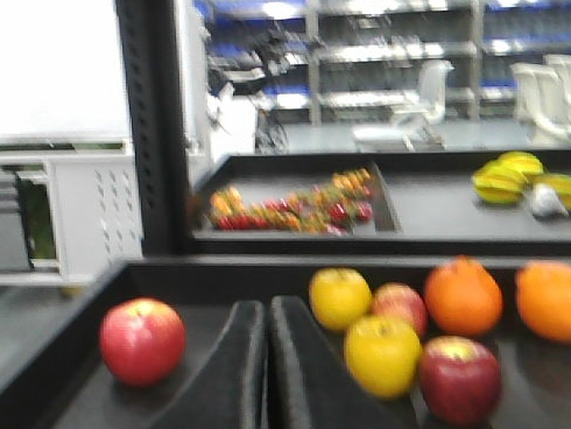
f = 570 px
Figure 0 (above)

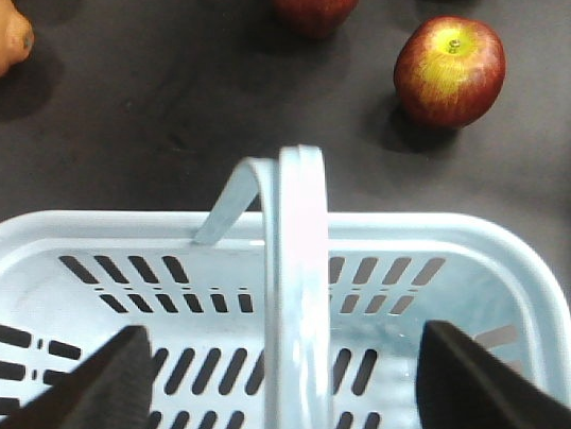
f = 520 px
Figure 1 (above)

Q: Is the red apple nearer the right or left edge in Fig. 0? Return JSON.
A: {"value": "left"}
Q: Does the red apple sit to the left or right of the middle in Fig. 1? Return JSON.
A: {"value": "right"}
